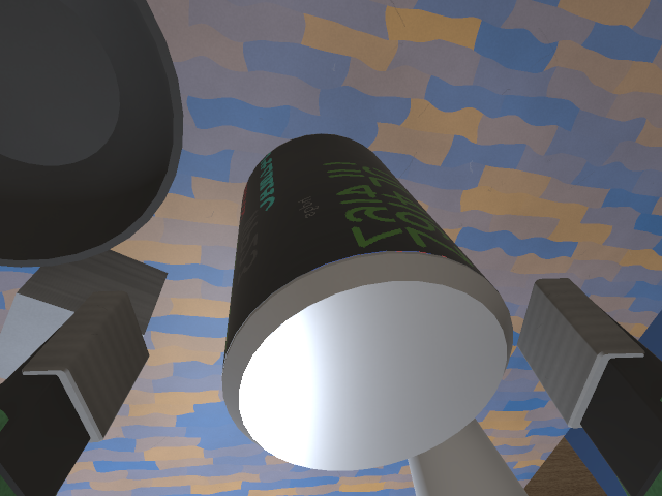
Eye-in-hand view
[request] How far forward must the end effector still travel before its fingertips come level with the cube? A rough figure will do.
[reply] around 4 cm
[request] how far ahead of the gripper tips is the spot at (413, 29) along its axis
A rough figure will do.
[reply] around 10 cm
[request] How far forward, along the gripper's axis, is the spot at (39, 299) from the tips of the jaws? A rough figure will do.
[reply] around 4 cm
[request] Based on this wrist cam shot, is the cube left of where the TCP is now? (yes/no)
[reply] yes
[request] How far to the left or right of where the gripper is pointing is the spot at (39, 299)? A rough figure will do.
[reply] left: 11 cm
